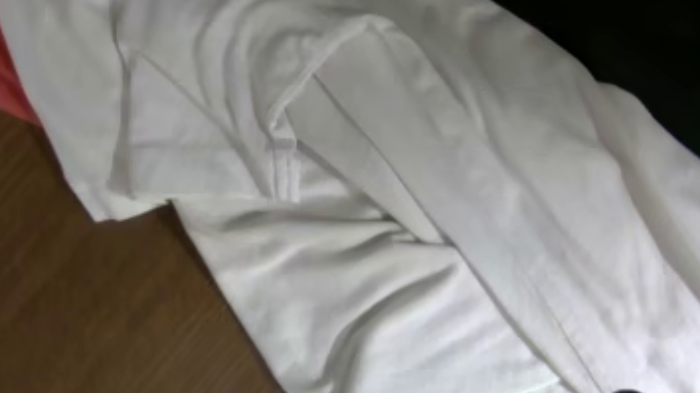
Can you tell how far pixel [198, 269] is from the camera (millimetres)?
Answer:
I'd say 297mm.
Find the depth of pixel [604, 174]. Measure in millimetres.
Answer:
Around 295mm.
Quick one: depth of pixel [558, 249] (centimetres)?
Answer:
It's roughly 29.1cm from the lens.
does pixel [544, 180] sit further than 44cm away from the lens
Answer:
no
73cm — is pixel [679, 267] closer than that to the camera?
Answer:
yes
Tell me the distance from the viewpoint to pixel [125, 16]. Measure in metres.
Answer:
0.268m or so.
